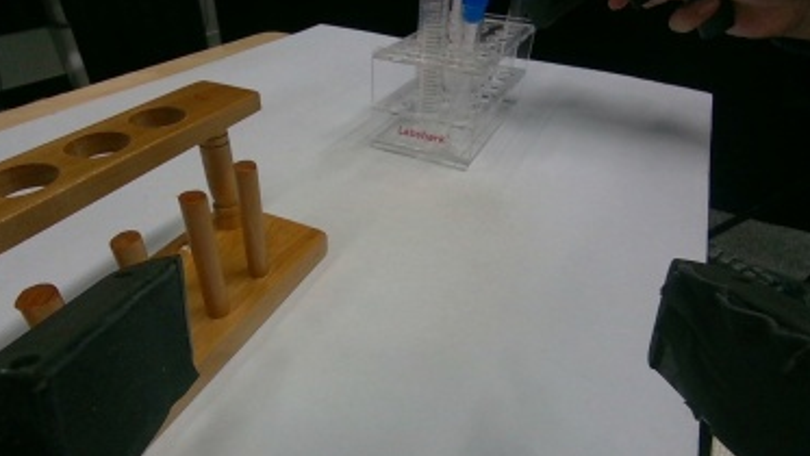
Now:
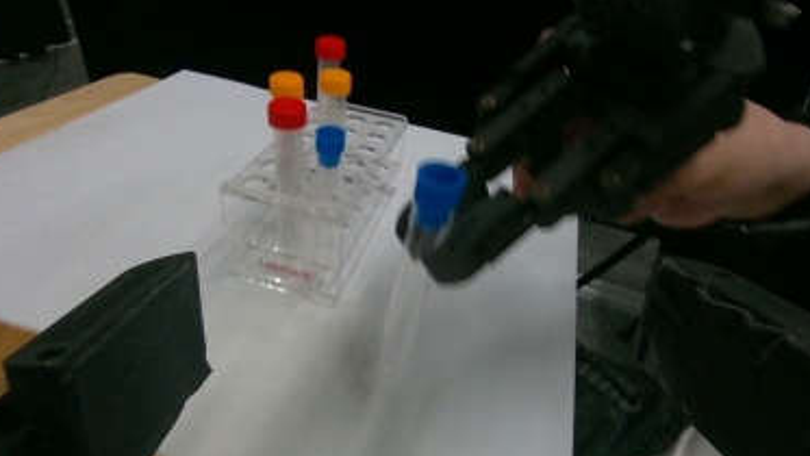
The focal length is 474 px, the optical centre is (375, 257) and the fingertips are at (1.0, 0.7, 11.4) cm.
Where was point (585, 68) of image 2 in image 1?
out of view
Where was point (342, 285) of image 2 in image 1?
[475, 150]
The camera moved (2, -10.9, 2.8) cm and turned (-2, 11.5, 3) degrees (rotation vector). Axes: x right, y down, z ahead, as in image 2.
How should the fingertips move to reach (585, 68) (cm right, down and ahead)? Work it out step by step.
In image 1: out of view, so can't triangulate
Depth ≈ 18.1 cm
Right of the camera = (x - centre x) × depth / focal length = (585 - 375) × 18.1 / 474 = 8.0 cm
Down from the camera = (y - centre y) × depth / focal length = (68 - 257) × 18.1 / 474 = -7.2 cm
Offset = (right, down, depth) - fingertips = (8.0, -7.2, 18.1) - (1.0, 0.7, 11.4) = (7.0, -7.9, 6.7) cm
Would the fingertips close on that exact spot? no
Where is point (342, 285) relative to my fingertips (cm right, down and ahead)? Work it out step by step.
In image 1: (475, 150)
Lens distortion: small
With the camera's turn undone = (475, 150) rotated by (2, -11.5, -3) degrees = (373, 132)
Disparity in y = 132 - 285 = -153 px
Pixels from centre = 132 - 257 = -125 px
Depth = (focal length × move down - pixels from centre × move ahead) / disparity = (474 × (-10.9) - (-125) × 2.8) / (-153) = (-5166.6 - (-350)) / (-153) = -4816.6 / (-153) = 31.5 cm
Right of the camera = (x - centre x) × depth / focal length = (342 - 375) × 31.5 / 474 = -2.2 cm
Down from the camera = (y - centre y) × depth / focal length = (285 - 257) × 31.5 / 474 = 1.9 cm
Offset = (right, down, depth) - fingertips = (-2.2, 1.9, 31.5) - (1.0, 0.7, 11.4) = (-3.2, 1.2, 20.1) cm
Would the fingertips close on that exact spot? no
